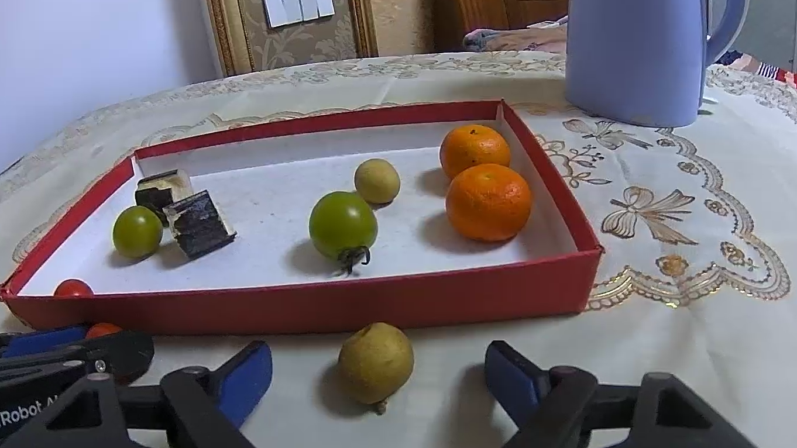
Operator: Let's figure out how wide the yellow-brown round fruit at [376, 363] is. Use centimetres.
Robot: about 2.6 cm
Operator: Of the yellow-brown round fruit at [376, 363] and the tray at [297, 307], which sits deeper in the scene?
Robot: the tray
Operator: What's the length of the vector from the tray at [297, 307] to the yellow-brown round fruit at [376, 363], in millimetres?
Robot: about 44 mm
